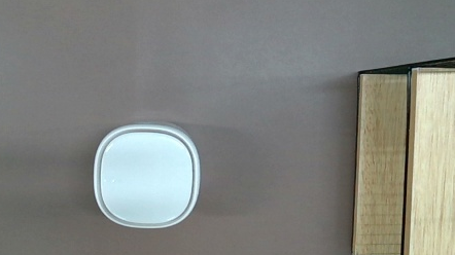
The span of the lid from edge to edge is 13.1 cm.
